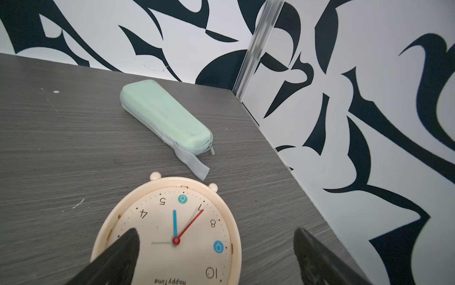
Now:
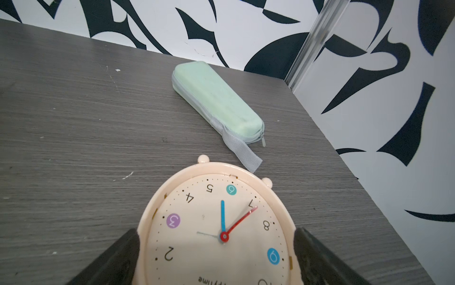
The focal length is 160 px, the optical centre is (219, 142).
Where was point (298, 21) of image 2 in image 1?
[236, 40]
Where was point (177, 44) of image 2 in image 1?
[125, 60]
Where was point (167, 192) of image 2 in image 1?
[120, 212]
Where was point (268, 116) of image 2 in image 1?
[217, 125]
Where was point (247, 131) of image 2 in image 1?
[196, 144]
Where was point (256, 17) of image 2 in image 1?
[200, 36]
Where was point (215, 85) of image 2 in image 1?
[164, 104]
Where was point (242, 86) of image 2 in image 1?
[193, 99]
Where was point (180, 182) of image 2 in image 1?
[133, 201]
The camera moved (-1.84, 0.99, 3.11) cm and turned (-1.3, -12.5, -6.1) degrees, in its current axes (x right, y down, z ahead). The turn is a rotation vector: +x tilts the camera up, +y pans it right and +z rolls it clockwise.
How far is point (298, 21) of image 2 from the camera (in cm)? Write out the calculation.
In image 1: (236, 40)
Lens distortion: small, but non-square pixels can throw off triangulation
Depth by eye ≈ 40.1 cm
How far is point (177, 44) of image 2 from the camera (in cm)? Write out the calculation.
In image 1: (125, 60)
Lens distortion: small, but non-square pixels can throw off triangulation
Depth by eye ≈ 39.8 cm
